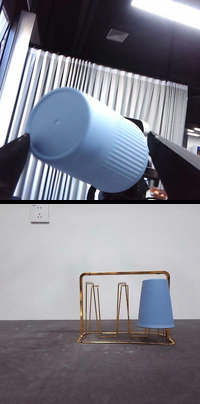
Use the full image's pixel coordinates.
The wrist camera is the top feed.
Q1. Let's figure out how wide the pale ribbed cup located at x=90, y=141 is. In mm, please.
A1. 54 mm or so.

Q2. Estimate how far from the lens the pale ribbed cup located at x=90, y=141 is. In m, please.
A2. Approximately 0.117 m.

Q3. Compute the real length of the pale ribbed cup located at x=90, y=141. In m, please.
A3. That's around 0.095 m.

